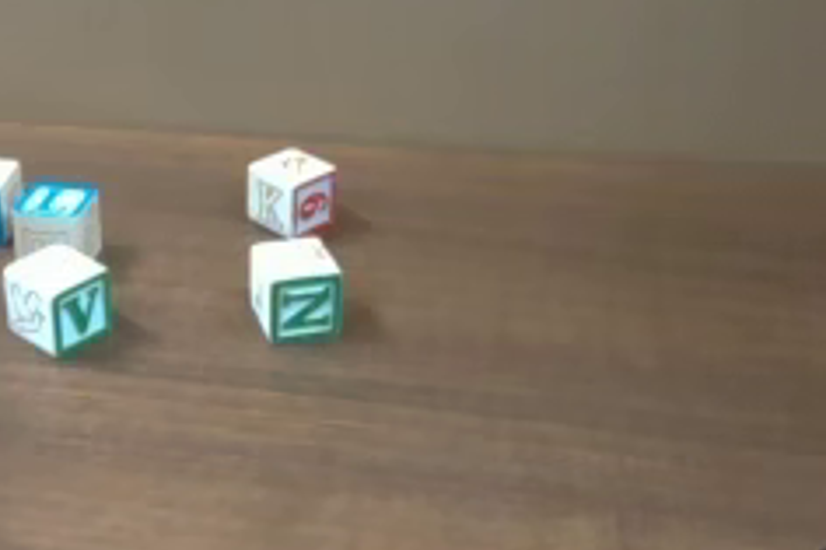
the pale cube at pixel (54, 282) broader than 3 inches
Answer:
no
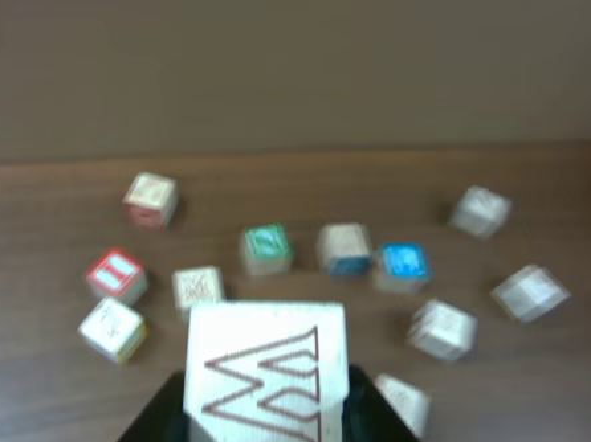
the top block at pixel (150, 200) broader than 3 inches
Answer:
no
